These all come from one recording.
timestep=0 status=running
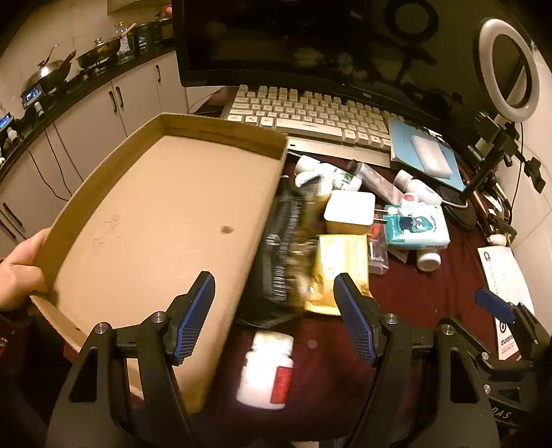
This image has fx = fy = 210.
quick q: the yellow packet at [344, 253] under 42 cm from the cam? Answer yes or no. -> Yes.
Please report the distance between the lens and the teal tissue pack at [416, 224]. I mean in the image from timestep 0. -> 19.5 cm.
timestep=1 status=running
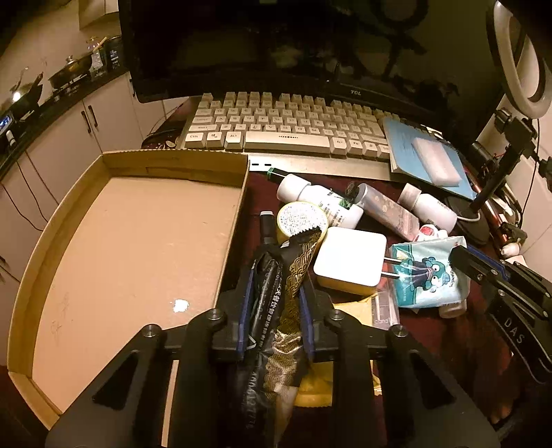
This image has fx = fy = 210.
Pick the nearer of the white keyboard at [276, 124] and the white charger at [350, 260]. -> The white charger.
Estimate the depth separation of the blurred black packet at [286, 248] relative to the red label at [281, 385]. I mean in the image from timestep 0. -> 7.8 cm.
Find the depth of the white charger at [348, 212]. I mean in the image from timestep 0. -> 20.3 cm.
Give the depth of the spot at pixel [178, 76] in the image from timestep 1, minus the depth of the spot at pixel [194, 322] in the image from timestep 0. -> 16.0 cm.
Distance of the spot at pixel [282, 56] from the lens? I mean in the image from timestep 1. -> 23.3 cm.
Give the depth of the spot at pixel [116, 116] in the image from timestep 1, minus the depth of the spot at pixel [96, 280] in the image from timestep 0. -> 67.5 cm.
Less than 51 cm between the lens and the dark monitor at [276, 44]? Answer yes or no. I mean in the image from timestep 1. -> Yes.
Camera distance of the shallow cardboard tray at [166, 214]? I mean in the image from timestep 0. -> 20.4 cm.
